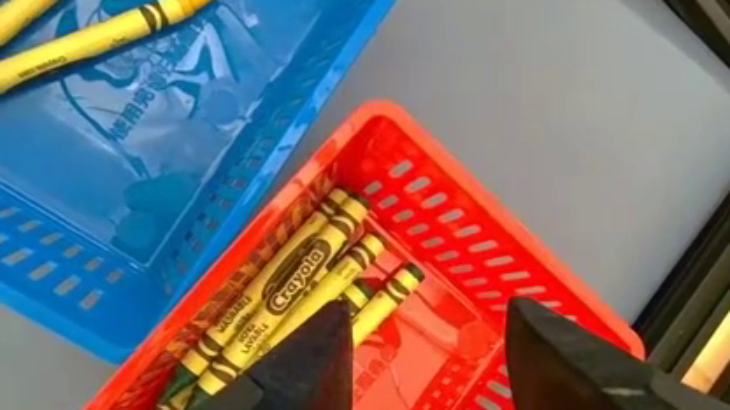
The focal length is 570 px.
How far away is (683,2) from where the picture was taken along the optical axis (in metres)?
0.239

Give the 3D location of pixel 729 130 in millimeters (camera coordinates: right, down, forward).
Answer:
(162, -33, 251)

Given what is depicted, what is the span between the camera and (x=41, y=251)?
0.154 meters

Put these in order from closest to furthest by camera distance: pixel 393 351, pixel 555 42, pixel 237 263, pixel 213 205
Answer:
1. pixel 237 263
2. pixel 213 205
3. pixel 393 351
4. pixel 555 42

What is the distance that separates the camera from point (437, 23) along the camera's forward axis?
0.220 m

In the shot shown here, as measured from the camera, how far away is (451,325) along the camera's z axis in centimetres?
21.1

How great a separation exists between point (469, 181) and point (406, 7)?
9.2 cm

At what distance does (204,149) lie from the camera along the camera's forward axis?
0.194 meters

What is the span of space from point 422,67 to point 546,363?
0.155 meters

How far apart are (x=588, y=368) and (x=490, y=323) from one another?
142 millimetres

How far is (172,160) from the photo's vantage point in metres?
0.191

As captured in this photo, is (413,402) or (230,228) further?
(413,402)

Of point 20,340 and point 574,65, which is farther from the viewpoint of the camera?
point 574,65

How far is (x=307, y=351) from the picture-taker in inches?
3.21

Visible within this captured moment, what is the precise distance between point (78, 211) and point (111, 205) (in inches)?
0.40

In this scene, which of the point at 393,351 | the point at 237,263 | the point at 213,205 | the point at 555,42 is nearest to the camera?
the point at 237,263

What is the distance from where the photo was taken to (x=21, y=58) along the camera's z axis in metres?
0.173

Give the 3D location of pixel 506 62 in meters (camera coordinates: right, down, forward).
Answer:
(0.056, -0.056, 0.227)

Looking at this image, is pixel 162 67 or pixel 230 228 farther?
pixel 162 67

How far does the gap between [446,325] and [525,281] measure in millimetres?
47

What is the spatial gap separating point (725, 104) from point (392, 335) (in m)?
0.181

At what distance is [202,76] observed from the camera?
195 mm

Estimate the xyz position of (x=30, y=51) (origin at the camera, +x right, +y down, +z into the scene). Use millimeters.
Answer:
(-100, -46, 174)
